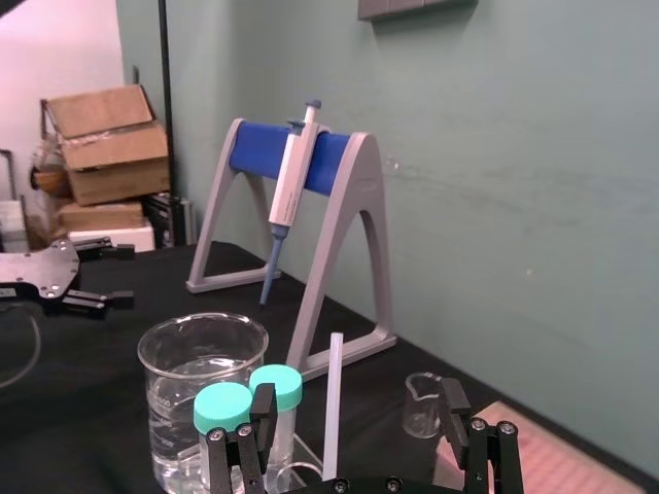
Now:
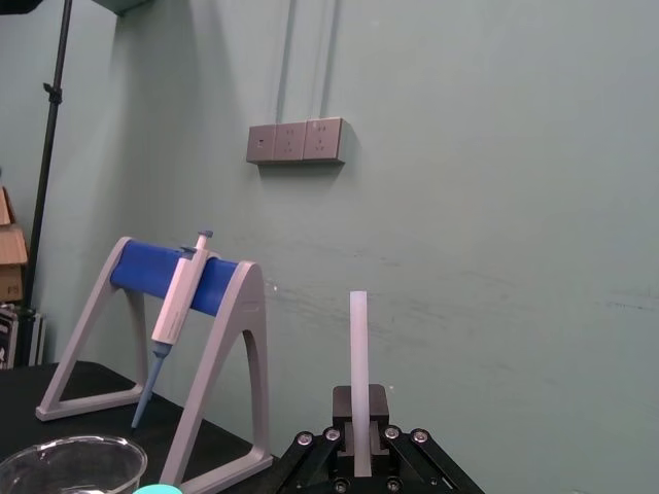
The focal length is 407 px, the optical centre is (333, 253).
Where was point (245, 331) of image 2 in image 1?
[362, 212]
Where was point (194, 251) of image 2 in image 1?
[302, 125]
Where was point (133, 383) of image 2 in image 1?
[264, 262]
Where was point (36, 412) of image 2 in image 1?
[186, 285]
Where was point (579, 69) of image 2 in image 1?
out of view
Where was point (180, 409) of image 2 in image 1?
[303, 289]
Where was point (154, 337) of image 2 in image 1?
[271, 219]
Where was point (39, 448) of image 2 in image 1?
[176, 321]
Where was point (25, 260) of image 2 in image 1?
[167, 153]
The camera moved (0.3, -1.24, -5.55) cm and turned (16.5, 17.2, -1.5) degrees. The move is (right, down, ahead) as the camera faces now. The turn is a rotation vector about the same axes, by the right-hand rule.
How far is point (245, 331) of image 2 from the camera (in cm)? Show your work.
In image 1: (362, 212)
Lens distortion: small
With the camera's turn undone = (362, 212) rotated by (-16.5, -17.2, 1.5) degrees = (236, 331)
Disparity in x = 236 - 245 = -9 px, too small to triangulate
Estimated depth ≈ 49.2 cm
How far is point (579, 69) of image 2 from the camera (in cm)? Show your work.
In image 1: out of view, so can't triangulate
Estimated depth ≈ 62.5 cm
